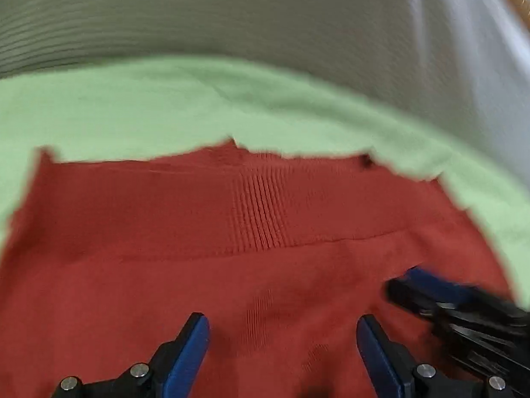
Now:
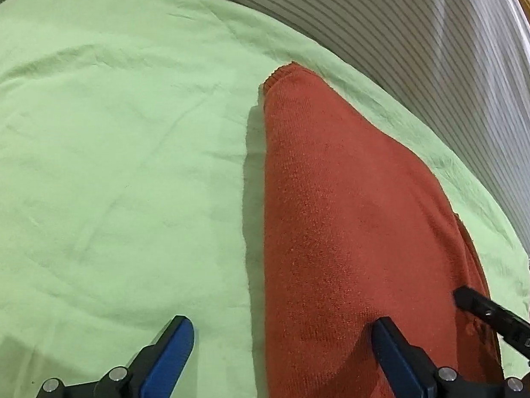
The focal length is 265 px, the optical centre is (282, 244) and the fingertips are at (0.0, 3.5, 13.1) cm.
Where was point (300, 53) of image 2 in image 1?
[296, 98]
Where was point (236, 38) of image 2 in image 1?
[229, 101]
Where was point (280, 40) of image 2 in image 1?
[274, 90]
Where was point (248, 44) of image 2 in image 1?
[244, 105]
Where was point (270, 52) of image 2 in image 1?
[267, 108]
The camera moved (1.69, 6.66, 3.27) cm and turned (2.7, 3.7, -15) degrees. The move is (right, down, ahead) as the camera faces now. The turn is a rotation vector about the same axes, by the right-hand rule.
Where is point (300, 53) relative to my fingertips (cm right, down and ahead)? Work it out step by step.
Same point in image 1: (296, 98)
Lens distortion: too large to triangulate
Depth ≈ 23.0 cm
Right of the camera ≈ 1.9 cm
Down from the camera ≈ -20.4 cm
Offset = (right, down, depth) − fingertips = (1.9, -20.4, 23.0) − (0.0, 3.5, 13.1) = (1.9, -23.9, 9.9) cm
Between the fingers? no
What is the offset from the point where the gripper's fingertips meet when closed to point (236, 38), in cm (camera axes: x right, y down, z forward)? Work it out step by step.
Same point in image 1: (229, 101)
Lens distortion: too large to triangulate
Depth ≈ 20.6 cm
Right of the camera ≈ -4.7 cm
Down from the camera ≈ -20.9 cm
Offset = (right, down, depth) − fingertips = (-4.7, -20.9, 20.6) − (0.0, 3.5, 13.1) = (-4.7, -24.4, 7.5) cm
Between the fingers? no
